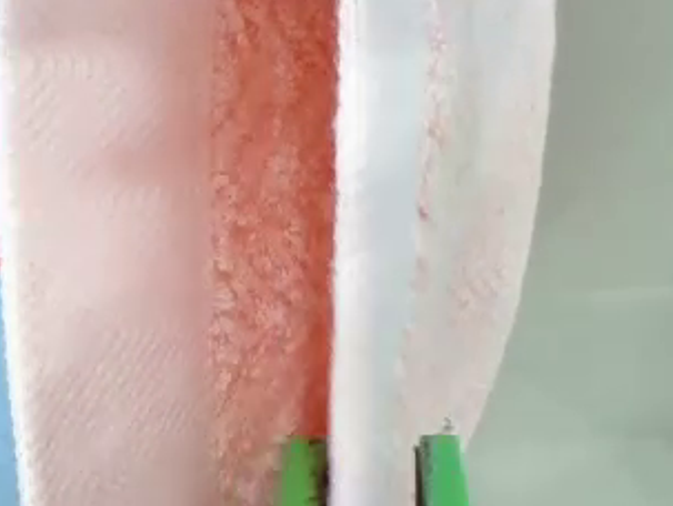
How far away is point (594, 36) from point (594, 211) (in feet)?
0.35

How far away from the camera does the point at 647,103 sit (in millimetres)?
452

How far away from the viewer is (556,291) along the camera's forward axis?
19.36 inches

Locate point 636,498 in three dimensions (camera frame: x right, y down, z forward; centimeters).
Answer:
(19.9, 16.4, 49.5)

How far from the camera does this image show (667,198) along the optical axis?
45.7 centimetres

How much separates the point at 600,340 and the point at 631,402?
0.152 feet

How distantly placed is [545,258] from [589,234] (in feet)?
0.10

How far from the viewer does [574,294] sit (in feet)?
1.60

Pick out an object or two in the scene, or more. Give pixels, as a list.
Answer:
- towel (380, 167)

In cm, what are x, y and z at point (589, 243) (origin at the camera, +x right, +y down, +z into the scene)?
(15.5, -0.7, 47.9)

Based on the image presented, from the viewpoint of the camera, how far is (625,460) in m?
0.49

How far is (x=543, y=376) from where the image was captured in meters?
0.50

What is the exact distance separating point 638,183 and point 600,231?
38mm

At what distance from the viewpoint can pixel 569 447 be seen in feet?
1.66

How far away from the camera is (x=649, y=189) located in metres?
0.46
